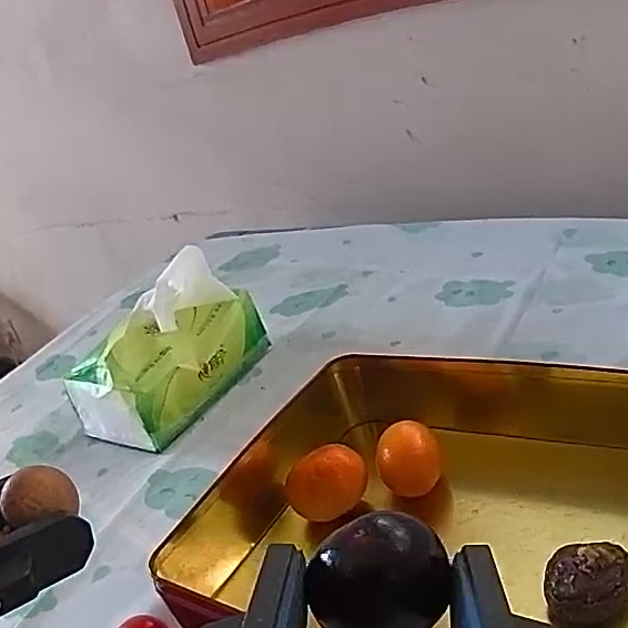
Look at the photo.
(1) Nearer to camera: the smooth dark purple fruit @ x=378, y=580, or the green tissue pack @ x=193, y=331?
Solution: The smooth dark purple fruit
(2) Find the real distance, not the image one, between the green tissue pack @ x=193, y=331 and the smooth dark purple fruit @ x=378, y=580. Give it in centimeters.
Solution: ~38.4 cm
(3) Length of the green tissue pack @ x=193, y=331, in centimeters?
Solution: ~14.6 cm
